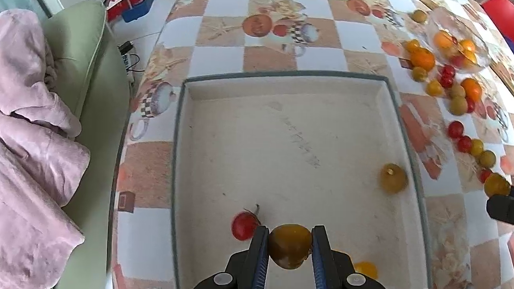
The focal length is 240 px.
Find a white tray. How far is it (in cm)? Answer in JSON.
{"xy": [296, 79], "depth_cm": 22.9}
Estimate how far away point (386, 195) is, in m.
0.225
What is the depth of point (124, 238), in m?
0.185
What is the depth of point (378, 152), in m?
0.239
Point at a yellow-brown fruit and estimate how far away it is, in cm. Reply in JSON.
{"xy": [290, 247], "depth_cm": 11.1}
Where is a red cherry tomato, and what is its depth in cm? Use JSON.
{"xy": [245, 225], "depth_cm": 18.6}
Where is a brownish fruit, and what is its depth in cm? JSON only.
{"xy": [393, 178], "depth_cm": 21.0}
